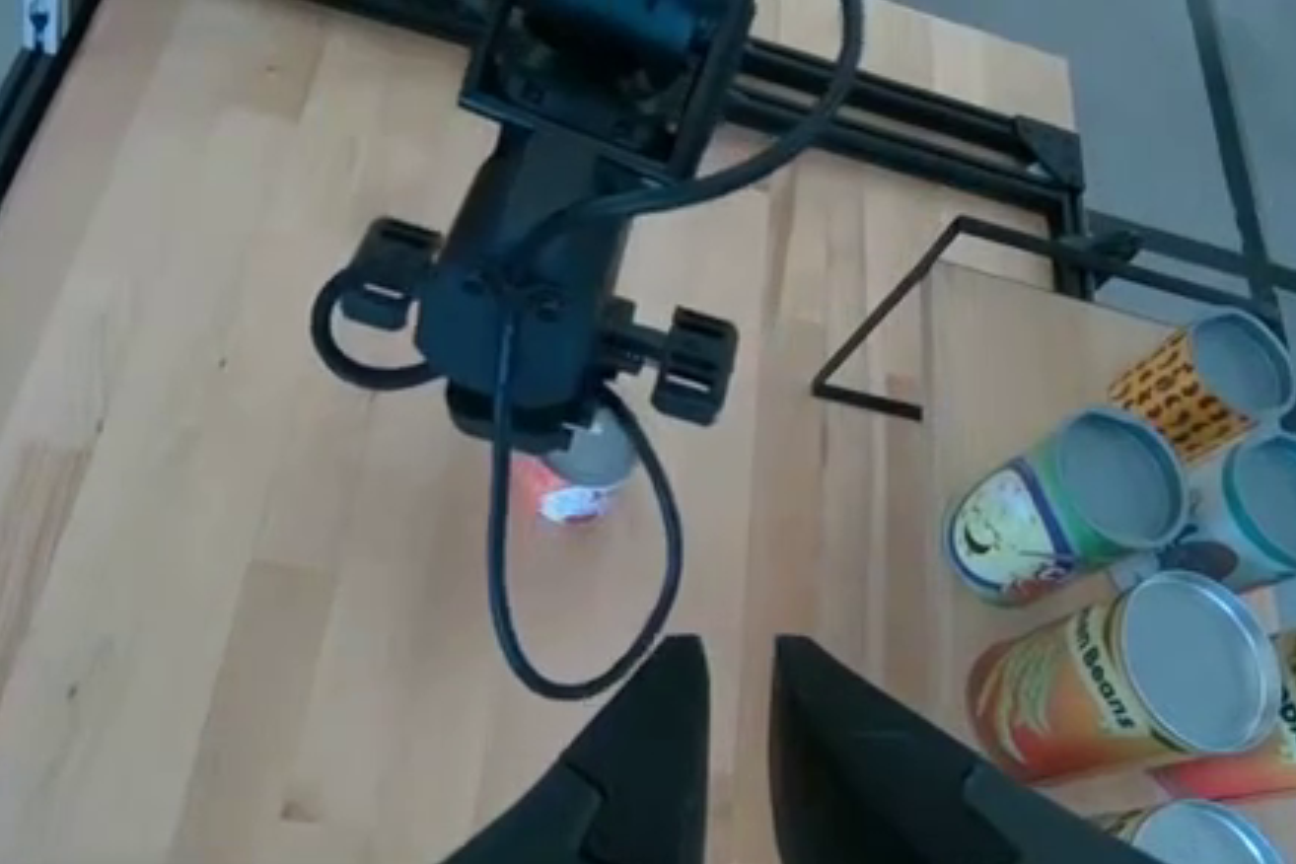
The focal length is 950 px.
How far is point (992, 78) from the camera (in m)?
0.83
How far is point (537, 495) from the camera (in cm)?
57.2
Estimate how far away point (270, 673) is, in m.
0.50
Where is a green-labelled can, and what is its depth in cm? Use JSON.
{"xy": [1081, 507], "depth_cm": 38.3}
